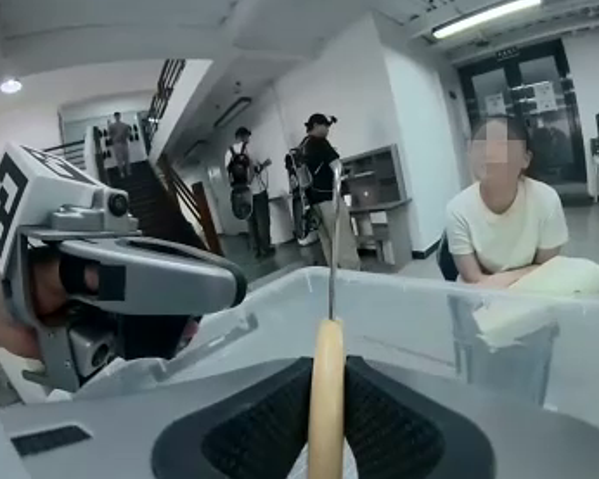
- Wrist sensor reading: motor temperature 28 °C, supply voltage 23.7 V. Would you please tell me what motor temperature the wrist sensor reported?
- The wrist sensor reported a motor temperature of 28 °C.
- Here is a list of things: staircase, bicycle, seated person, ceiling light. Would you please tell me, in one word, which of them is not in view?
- Bicycle
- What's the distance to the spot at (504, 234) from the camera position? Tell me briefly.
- The depth is 2.1 feet.
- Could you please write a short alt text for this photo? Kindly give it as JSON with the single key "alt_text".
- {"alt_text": "Wide-angle view over a clear plastic bin in an indoor hall, with a gripper device on the left, a seated person on the right, and people standing near a staircase in the background."}
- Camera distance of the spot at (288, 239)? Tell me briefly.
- 12.6 feet from the camera.
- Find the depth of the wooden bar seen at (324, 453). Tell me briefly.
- Somewhere near 0.3 feet.
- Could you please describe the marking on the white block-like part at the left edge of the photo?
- It has a bold black-and-white pattern of blocky shapes, like a printed square marker.
